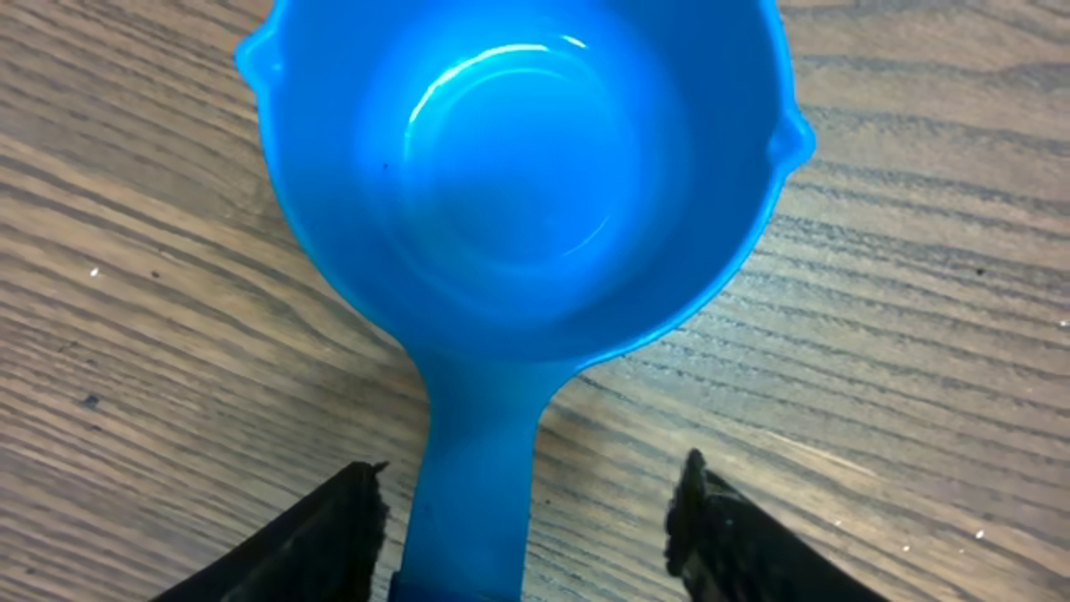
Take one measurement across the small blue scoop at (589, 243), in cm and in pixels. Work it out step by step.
Actual size: about 6.8 cm
Edges: (361, 310), (778, 189)
Size in pixels = sqrt((778 - 361)^2 + (310 - 189)^2) = 434 px
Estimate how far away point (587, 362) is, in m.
0.09
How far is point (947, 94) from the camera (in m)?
0.14
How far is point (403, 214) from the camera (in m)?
0.13
